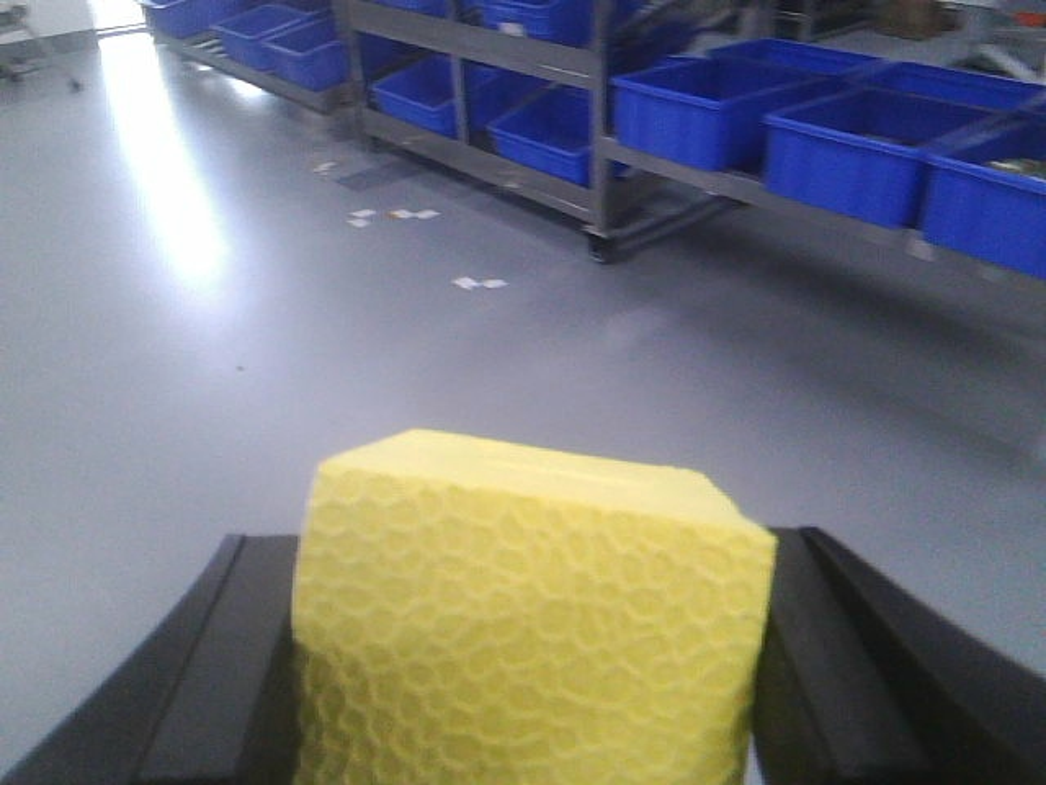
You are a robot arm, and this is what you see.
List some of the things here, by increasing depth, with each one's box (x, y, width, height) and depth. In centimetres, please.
1. blue plastic bin: [922, 121, 124, 157], 152.7 cm
2. blue plastic bin: [765, 90, 225, 137], 166.4 cm
3. blue plastic bin: [611, 59, 226, 111], 192.3 cm
4. blue plastic bin: [856, 62, 187, 49], 210.4 cm
5. metal shelf rack: [335, 0, 317, 237], 235.7 cm
6. blue plastic bin: [708, 38, 175, 39], 239.2 cm
7. blue plastic bin: [489, 87, 103, 98], 283.7 cm
8. blue plastic bin: [265, 18, 83, 74], 318.0 cm
9. blue plastic bin: [373, 56, 170, 81], 322.8 cm

